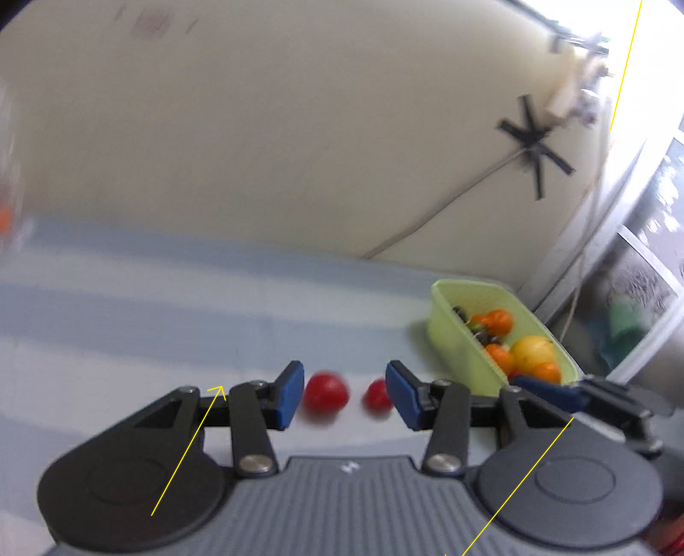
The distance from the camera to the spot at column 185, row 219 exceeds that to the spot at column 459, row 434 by 23.0 cm.
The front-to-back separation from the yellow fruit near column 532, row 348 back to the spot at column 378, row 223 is 9.5 cm.
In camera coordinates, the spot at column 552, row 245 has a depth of 57.7 cm.
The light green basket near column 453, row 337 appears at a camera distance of 28.7 cm.
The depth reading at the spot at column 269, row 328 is 25.4 cm.
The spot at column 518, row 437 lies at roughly 6.2 cm from the camera.
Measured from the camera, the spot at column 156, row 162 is 24.5 cm away.
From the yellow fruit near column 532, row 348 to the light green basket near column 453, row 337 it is 10.3 cm.
